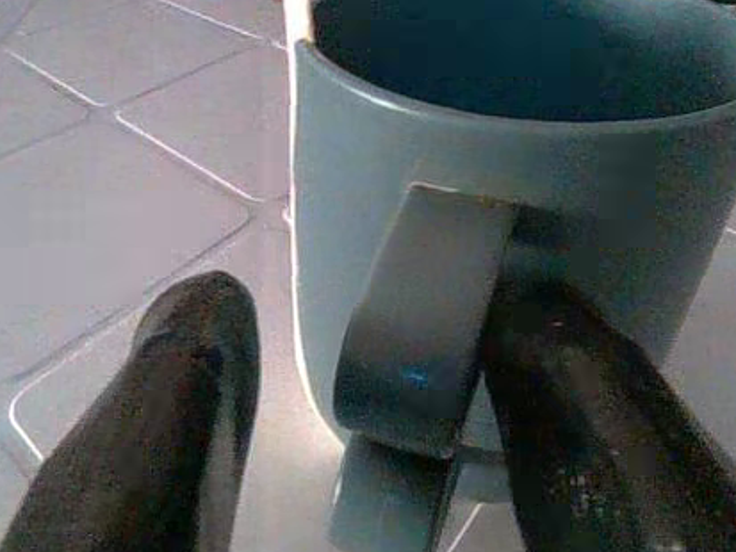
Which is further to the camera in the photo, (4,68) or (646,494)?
(4,68)

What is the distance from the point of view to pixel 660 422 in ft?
0.220

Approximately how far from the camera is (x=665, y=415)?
6.8 cm

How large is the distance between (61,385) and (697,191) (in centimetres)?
15.0

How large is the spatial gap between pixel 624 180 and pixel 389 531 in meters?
0.055

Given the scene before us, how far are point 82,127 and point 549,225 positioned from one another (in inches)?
9.47

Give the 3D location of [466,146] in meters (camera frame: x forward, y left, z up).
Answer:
(0.095, -0.013, 0.017)

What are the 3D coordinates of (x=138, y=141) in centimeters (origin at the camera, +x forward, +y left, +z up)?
(28.0, 9.1, 5.3)

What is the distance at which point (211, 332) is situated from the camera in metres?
0.082

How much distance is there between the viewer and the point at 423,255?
90 millimetres

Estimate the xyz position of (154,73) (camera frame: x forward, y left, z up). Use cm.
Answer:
(33.1, 10.0, 9.5)

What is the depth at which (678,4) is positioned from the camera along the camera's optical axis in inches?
5.80

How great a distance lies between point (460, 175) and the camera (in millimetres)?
98

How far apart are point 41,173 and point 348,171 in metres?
0.189

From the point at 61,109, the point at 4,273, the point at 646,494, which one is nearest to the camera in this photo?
the point at 646,494

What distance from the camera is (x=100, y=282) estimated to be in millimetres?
211

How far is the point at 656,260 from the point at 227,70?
26.9cm

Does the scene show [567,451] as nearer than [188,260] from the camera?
Yes

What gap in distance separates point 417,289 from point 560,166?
0.026 m

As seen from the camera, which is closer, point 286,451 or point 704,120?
point 704,120

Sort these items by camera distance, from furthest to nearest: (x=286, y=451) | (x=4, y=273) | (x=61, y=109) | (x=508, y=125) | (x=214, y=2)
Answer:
1. (x=214, y=2)
2. (x=61, y=109)
3. (x=4, y=273)
4. (x=286, y=451)
5. (x=508, y=125)

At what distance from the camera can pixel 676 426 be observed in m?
0.067

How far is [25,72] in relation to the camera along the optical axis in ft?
1.074
